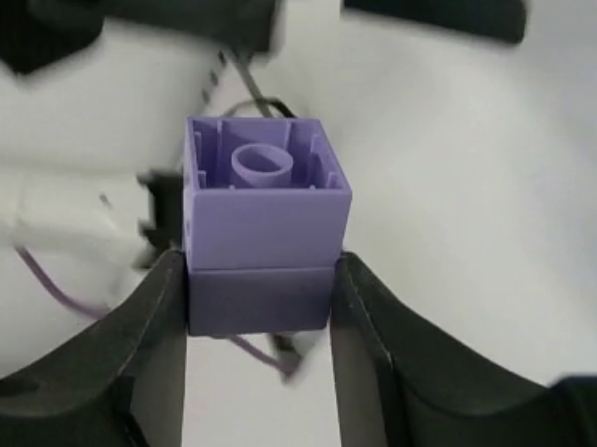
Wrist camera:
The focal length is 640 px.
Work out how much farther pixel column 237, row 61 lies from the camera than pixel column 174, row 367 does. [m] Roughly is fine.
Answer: 0.69m.
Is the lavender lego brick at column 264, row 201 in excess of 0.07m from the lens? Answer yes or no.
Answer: Yes.
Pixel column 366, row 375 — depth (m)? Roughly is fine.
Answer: 0.09m.
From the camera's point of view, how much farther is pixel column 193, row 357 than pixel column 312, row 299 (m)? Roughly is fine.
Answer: 0.64m.
